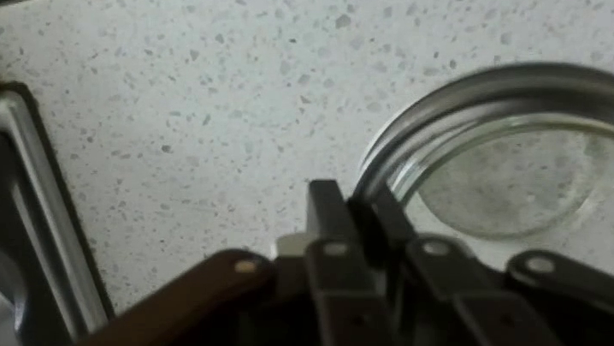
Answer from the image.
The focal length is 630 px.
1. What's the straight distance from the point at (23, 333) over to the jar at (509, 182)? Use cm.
20.3 centimeters or so.
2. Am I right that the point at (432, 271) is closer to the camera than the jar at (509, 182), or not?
yes
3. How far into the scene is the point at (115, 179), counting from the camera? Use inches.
It's 10.4 inches away.
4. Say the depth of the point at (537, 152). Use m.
Depth: 0.232 meters.
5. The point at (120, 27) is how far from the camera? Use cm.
It's roughly 23.5 centimeters from the lens.
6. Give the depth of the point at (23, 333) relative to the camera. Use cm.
I'd estimate 25.4 centimeters.
